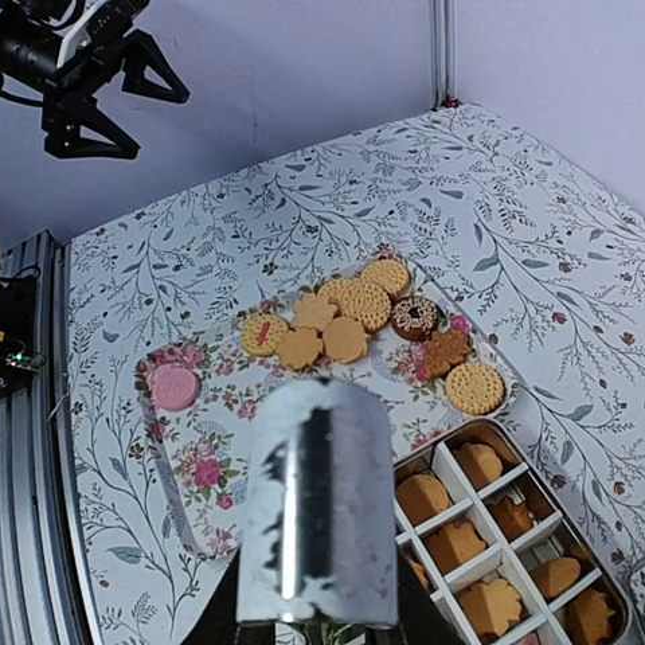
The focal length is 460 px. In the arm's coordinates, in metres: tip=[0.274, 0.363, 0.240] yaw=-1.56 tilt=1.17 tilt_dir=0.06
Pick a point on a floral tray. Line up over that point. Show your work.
Floral tray: at (202, 442)
Spot straight below the gripper: (319, 553)
Offset right in the image: about -0.125 m
Offset up in the image: about 0.147 m
Image right, in the arm's axes = (cos(yaw), sin(yaw)) = (cos(-1.56), sin(-1.56)) = (0.011, -1.000)
Image up, in the arm's axes = (-sin(yaw), cos(yaw)) = (1.000, 0.011)
Move = offset right * image right + offset up * image up = -0.125 * (0.011, -1.000) + 0.147 * (1.000, 0.011) = (0.146, 0.127) m
Goal = tip + move = (0.274, 0.363) + (0.146, 0.127) = (0.420, 0.490) m
Length of the move = sqrt(0.146^2 + 0.127^2) = 0.194 m
Lined up to begin with (within 0.02 m)? 0.194 >= 0.02, so no
